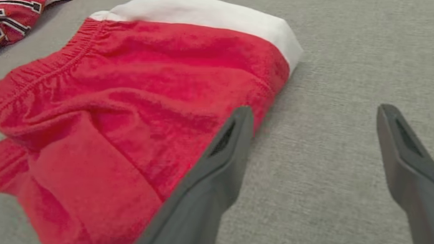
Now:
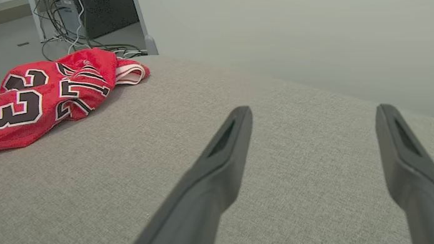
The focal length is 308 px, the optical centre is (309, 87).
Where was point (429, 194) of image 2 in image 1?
on the gripper
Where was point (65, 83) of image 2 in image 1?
out of view
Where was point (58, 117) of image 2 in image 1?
out of view
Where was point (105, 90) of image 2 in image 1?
[36, 5]
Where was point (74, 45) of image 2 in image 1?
hidden
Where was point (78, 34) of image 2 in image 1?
out of view
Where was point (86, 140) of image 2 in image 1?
[25, 57]
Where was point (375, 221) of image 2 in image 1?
[335, 56]
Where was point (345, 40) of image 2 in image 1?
out of view
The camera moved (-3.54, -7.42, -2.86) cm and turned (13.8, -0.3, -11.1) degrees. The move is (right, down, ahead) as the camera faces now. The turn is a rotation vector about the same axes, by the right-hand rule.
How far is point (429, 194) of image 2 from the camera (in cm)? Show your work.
Same point in image 1: it moves with the camera, so can't triangulate
Depth by eye ~ 7.2 cm
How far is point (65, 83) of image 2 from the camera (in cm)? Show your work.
Same point in image 1: out of view, so can't triangulate
Depth by eye ~ 37.7 cm
